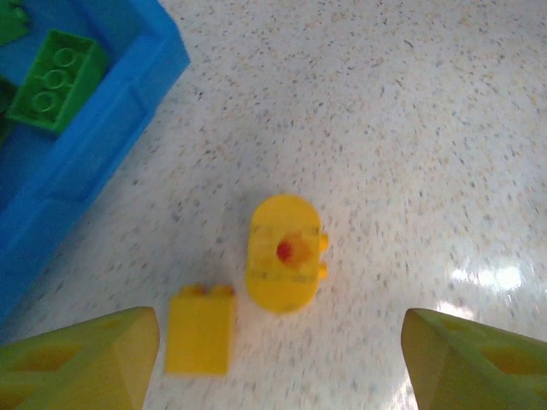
The spot occupied by the rounded yellow lego at (284, 252) is where the blue tray at (103, 128) needs to end up; what move in the camera's left/right, up/down and forward/back directions gets it there? Measure in mm. Roughly is fine.
Right 93 mm, down 64 mm, forward 4 mm
Pretend the robot grabs the blue tray at (103, 128) and brings it to the squarish yellow lego at (199, 329). Does the gripper carry it left or right in the frame?
Right
If the goal is to close the gap to the squarish yellow lego at (199, 329), should the gripper travel up or down in the image?
Down
